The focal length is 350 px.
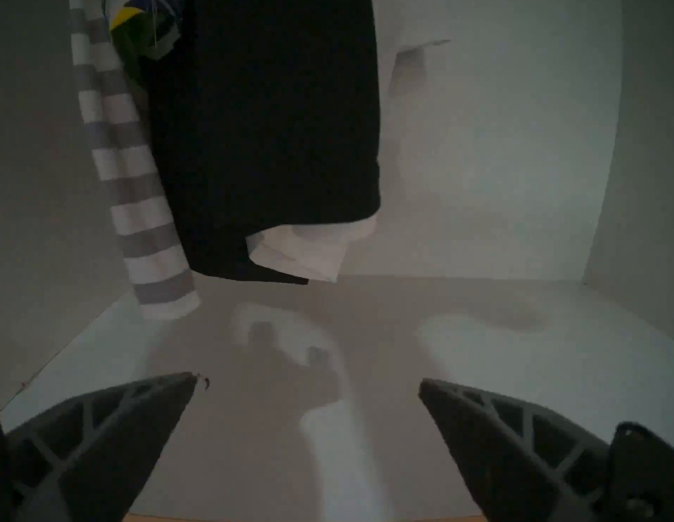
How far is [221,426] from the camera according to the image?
0.994 feet

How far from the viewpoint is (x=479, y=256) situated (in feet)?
2.366

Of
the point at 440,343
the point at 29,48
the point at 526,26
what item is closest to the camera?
the point at 29,48

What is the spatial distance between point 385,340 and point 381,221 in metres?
0.271

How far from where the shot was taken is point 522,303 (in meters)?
0.631

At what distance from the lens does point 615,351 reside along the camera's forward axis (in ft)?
1.569

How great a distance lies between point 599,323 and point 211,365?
0.631 metres

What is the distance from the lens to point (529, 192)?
68.6 centimetres

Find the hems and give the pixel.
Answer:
[277,130]

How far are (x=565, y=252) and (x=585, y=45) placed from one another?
0.427 metres

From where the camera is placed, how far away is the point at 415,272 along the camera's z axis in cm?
71.7

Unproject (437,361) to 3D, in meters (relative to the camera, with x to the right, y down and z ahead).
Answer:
(0.130, 0.127, 0.435)

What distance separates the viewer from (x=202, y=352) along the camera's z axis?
1.377 ft

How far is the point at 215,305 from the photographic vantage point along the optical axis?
549mm

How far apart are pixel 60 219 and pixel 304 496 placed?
430 millimetres

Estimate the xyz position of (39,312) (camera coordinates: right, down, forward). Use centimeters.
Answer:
(-35.0, 5.7, 34.4)

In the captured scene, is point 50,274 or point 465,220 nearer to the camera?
point 50,274
